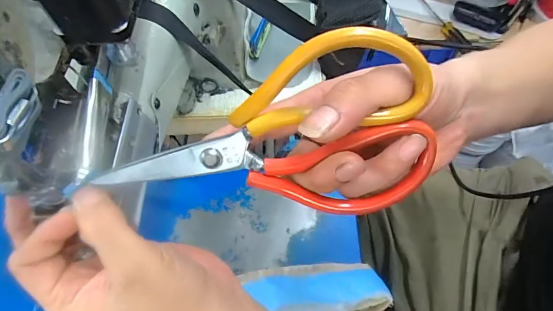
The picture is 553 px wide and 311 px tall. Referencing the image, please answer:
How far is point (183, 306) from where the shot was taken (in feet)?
0.635

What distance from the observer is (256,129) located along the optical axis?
19.6 cm

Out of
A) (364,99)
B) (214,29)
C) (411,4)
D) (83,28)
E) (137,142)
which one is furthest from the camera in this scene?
(411,4)

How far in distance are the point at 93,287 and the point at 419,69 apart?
0.215 metres

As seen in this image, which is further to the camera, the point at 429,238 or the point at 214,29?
the point at 429,238

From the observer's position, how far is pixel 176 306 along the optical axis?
0.630 feet

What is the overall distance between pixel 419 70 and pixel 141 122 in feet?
0.625

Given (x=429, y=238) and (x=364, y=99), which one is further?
(x=429, y=238)

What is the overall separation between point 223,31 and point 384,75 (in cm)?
26.0

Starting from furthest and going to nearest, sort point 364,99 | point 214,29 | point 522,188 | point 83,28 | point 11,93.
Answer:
point 522,188 > point 214,29 > point 83,28 > point 364,99 > point 11,93

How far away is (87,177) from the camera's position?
8.18 inches

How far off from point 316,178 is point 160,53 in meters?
0.205

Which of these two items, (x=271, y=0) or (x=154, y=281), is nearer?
(x=154, y=281)

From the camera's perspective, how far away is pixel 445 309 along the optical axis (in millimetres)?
464

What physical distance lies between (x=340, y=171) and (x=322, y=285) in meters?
0.213

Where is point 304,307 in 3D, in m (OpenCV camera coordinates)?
(0.028, 0.148, 0.349)

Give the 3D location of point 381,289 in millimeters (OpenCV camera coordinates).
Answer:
(107, 136, 364)

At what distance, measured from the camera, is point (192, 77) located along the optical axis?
1.511ft

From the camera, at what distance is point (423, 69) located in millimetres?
183

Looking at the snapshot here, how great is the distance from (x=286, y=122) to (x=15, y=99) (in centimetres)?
12.2

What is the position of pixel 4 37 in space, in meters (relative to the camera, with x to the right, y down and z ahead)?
(-0.113, -0.049, 0.149)

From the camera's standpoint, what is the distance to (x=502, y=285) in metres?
0.426

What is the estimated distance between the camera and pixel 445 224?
1.666 feet
